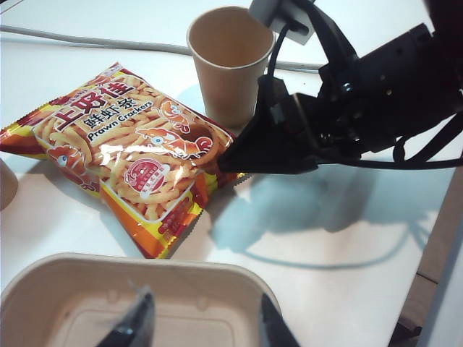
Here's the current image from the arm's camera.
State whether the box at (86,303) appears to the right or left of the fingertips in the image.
Left
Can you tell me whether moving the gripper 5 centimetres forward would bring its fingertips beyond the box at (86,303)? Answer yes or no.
No
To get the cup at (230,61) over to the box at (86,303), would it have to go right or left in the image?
Left
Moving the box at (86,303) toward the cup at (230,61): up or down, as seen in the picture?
Up
